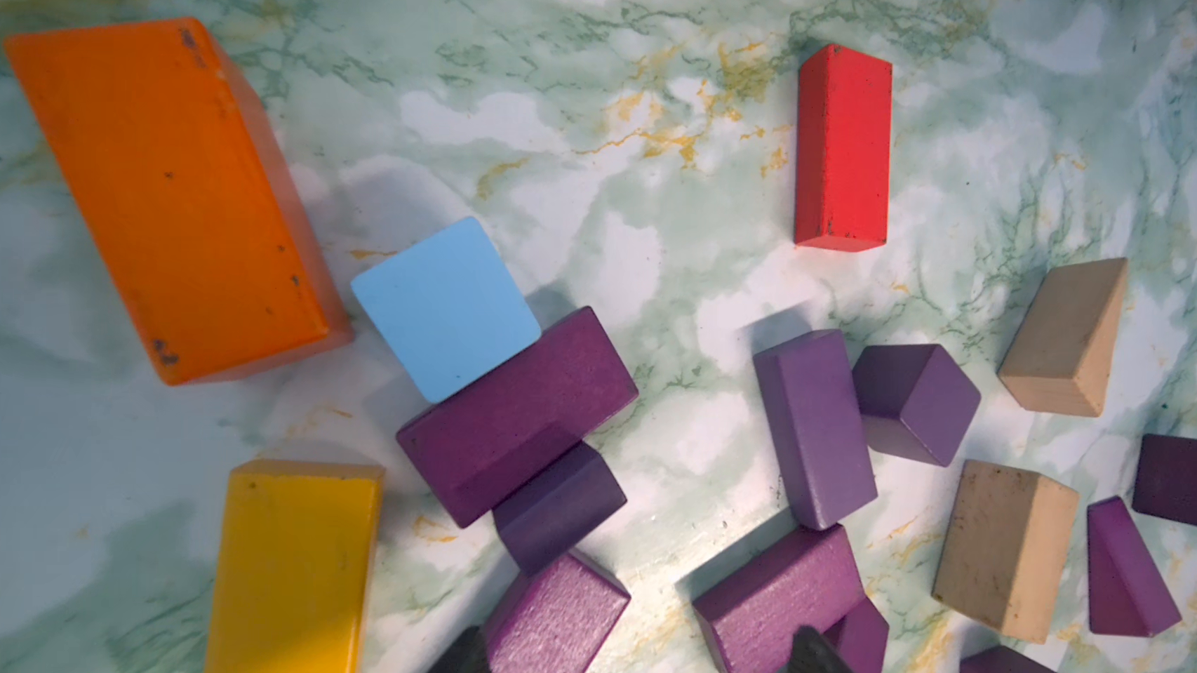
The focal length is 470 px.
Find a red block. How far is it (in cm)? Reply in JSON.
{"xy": [843, 140], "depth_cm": 16.2}
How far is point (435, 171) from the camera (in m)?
0.13
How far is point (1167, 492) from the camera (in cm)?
24.8
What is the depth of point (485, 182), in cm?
13.6
